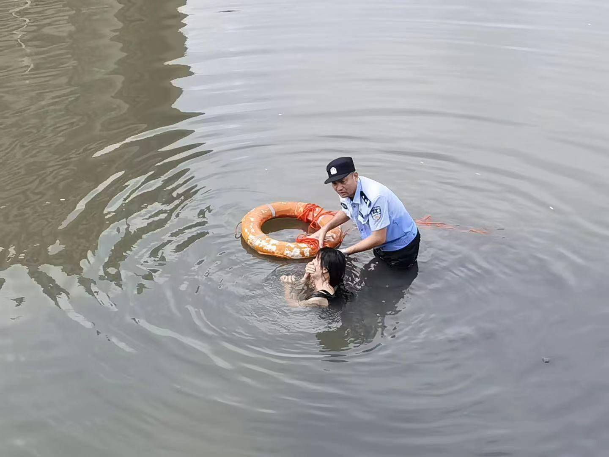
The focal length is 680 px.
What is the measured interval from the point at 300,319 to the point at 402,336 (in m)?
1.09

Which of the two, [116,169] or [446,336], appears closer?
[446,336]

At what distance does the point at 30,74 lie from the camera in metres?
13.8

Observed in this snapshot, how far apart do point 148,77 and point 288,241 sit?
6.32m

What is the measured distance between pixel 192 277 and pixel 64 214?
2314 millimetres

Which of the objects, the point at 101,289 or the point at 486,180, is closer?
the point at 101,289

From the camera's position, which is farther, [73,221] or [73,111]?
[73,111]

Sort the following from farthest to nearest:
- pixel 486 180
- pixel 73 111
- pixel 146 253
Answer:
pixel 73 111, pixel 486 180, pixel 146 253

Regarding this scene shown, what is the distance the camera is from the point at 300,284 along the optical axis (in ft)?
25.0

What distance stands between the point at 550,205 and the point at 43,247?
662 cm

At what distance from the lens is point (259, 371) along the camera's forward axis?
6461 millimetres

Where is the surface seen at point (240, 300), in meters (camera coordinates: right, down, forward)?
(-0.70, 0.79, 7.52)

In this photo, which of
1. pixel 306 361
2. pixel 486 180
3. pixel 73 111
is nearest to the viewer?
pixel 306 361

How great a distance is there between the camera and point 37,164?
407 inches

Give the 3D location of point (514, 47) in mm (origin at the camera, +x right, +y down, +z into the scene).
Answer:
(4567, -3950, 14844)

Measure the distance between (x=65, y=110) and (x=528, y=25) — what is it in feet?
35.5

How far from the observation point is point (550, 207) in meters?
9.18

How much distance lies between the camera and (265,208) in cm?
899

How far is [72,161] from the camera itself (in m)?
10.5

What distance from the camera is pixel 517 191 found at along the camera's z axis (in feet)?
31.6

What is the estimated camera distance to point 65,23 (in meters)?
16.5

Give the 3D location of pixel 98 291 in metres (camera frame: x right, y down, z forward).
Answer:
(-2.28, 0.70, 7.56)

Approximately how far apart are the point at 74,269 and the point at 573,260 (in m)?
5.88
